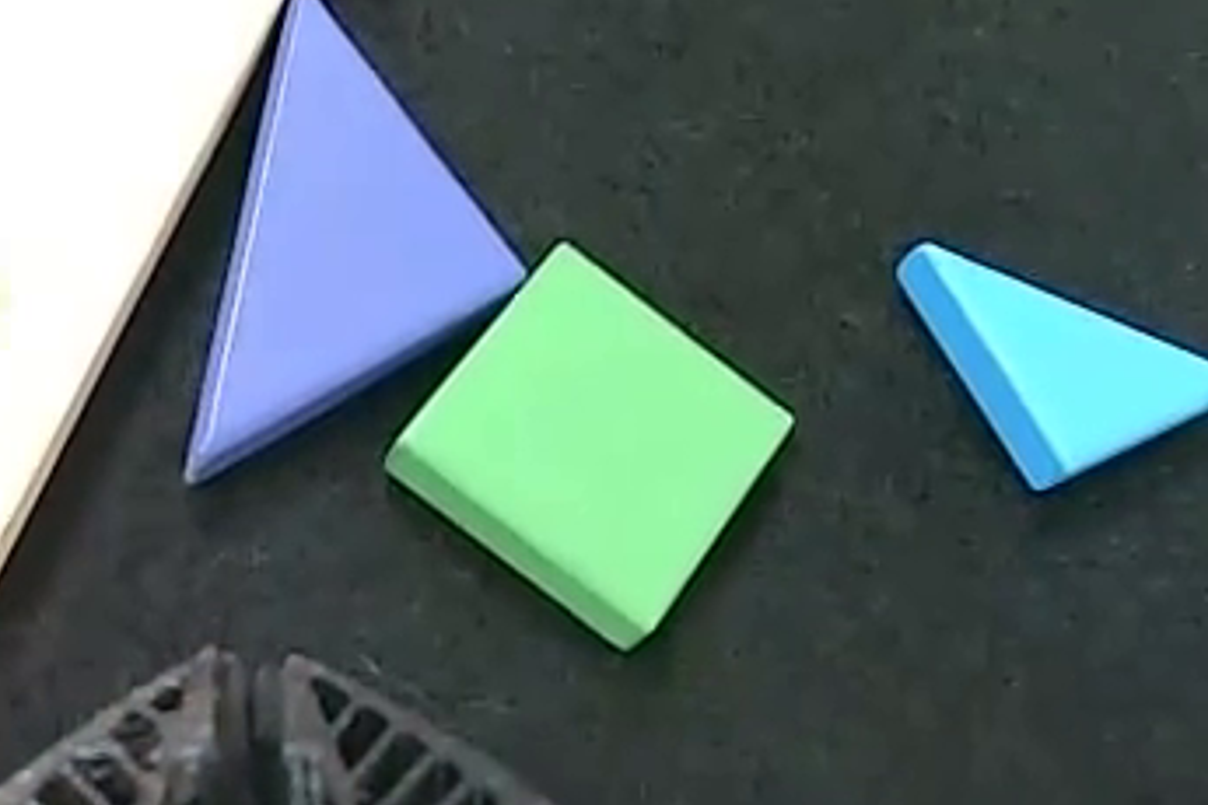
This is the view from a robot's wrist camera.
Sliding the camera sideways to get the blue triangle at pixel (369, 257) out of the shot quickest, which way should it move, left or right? Right
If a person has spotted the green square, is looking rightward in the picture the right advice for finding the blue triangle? No
